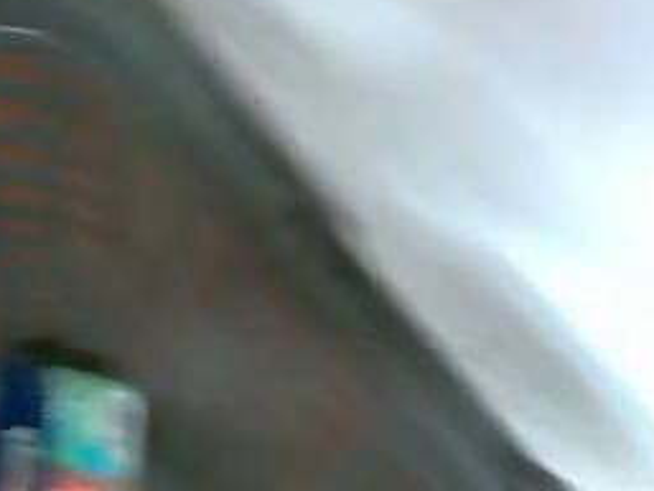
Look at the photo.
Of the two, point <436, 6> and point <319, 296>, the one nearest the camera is point <319, 296>.
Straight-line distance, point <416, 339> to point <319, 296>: 31 mm.
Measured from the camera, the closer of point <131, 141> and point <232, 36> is point <131, 141>.
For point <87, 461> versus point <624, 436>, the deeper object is point <624, 436>.
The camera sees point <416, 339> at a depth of 244 mm.
